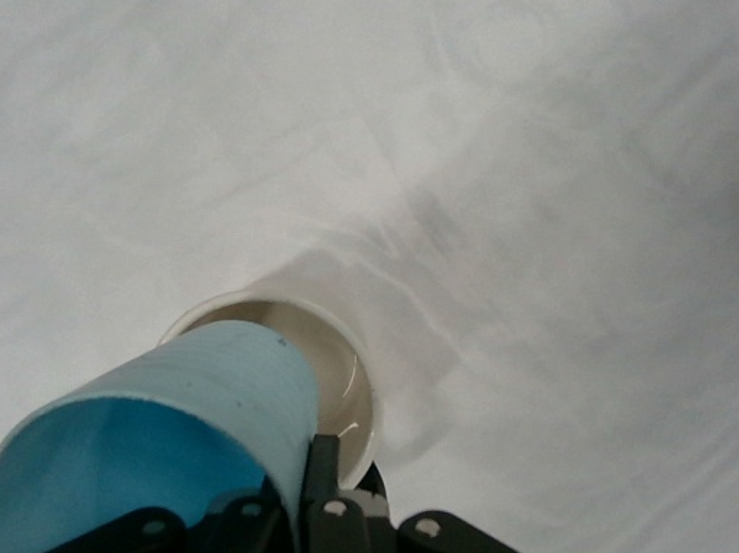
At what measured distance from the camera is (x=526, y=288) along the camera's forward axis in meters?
0.301

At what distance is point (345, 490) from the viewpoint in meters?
0.135

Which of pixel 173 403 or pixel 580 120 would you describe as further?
pixel 580 120

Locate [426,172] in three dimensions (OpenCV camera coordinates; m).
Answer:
(0.030, -0.054, 0.298)

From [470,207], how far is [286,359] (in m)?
0.152

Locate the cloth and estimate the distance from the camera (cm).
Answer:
(526, 145), 30.0 cm

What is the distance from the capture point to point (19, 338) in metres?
0.291

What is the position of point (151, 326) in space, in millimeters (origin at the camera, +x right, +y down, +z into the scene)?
(-117, 27, 294)

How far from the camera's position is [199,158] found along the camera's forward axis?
0.292 m

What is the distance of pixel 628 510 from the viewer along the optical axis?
30.2 cm

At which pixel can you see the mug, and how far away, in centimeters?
[341,364], 29.6 centimeters

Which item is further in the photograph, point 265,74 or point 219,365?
point 265,74

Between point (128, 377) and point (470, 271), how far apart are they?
20.1cm

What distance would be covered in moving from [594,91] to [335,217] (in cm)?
15.1

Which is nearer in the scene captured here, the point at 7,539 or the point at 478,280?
the point at 7,539

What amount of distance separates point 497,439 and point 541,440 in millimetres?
23

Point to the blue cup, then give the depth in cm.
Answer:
[151,450], 19.1 cm

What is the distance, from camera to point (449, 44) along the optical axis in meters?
0.297

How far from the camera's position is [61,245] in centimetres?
29.0

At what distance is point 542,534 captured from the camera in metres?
0.303
